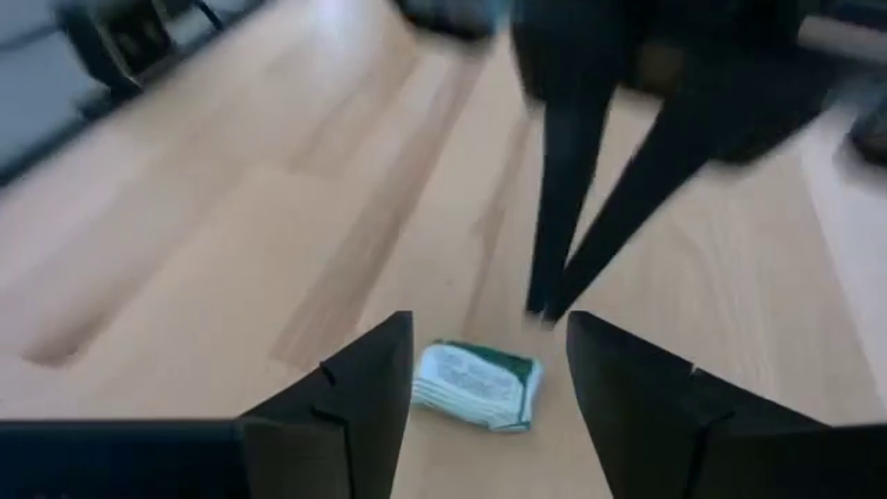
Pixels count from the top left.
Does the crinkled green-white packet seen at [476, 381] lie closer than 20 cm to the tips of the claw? Yes.
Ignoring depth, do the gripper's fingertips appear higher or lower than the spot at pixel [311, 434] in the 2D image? Higher.
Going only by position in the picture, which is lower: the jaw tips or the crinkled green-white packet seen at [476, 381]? The crinkled green-white packet seen at [476, 381].
